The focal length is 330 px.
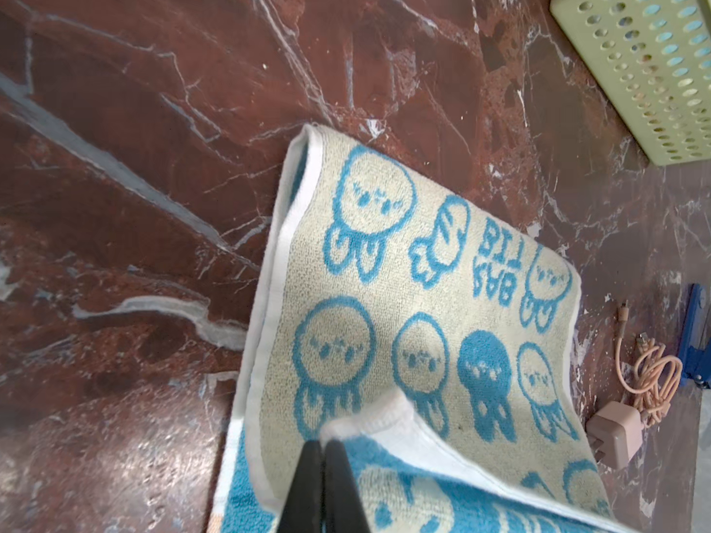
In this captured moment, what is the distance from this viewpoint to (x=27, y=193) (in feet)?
0.332

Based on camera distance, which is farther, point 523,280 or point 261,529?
point 523,280

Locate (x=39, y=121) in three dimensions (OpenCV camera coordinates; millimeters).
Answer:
(-108, -46, 103)

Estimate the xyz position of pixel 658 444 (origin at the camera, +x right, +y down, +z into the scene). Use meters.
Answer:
(0.400, 0.222, 0.473)

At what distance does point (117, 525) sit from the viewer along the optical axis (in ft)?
0.381

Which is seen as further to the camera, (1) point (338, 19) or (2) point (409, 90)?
(2) point (409, 90)

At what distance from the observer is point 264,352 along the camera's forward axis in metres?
0.145

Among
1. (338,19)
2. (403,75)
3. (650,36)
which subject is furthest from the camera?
(650,36)

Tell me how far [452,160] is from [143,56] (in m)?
0.179

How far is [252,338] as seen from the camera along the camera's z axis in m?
0.145

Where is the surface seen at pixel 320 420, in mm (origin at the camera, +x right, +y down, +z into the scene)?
(-17, 69, 155)

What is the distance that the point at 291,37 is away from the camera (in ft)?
0.520

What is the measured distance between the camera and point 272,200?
0.153 meters

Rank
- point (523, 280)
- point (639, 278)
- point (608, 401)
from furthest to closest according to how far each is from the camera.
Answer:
point (639, 278), point (608, 401), point (523, 280)

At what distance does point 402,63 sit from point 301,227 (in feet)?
0.388

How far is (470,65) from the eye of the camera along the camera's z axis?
0.775 ft

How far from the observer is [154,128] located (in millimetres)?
124

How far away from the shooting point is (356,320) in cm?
17.3

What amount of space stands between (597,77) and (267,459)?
0.413m

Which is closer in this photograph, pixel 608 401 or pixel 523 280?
pixel 523 280

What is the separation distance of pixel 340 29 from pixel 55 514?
232 millimetres

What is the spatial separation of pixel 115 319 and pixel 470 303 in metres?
0.197
